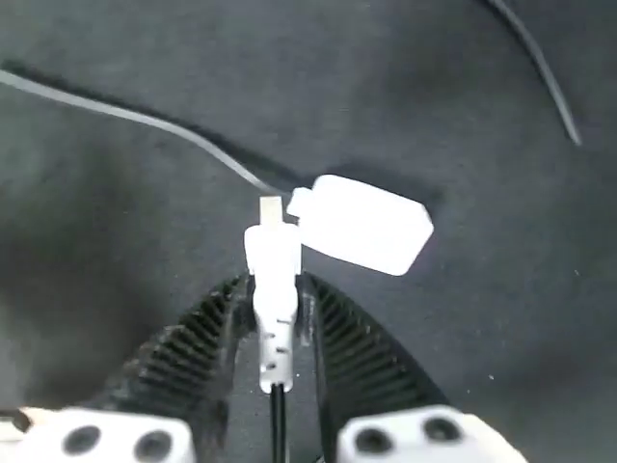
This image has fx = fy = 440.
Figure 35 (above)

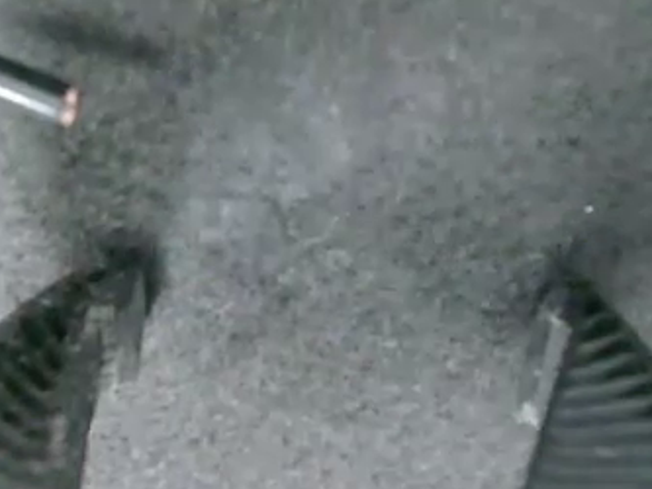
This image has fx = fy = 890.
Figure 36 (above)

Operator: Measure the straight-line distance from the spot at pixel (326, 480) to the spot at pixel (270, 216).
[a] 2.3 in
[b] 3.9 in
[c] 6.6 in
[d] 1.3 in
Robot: [a]
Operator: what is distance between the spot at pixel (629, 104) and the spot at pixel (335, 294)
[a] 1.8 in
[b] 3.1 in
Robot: [a]
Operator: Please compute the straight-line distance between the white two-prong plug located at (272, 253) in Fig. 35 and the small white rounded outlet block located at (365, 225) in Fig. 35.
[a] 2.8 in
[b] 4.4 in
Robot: [a]
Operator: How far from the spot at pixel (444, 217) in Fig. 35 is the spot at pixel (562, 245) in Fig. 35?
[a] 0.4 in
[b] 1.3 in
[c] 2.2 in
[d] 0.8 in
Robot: [c]
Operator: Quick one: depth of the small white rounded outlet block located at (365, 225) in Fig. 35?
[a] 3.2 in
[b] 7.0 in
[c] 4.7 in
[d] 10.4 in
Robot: [b]
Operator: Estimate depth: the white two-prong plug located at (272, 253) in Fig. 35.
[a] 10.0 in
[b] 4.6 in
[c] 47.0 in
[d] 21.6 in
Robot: [b]
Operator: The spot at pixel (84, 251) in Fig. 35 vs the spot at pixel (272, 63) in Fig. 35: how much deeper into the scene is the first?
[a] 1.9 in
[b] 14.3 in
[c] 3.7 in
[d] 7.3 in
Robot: [a]
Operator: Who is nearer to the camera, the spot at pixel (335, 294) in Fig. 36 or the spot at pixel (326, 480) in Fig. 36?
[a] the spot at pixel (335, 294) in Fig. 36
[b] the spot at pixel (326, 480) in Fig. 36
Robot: [a]
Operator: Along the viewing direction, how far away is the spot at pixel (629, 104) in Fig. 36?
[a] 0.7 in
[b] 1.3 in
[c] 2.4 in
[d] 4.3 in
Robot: [d]
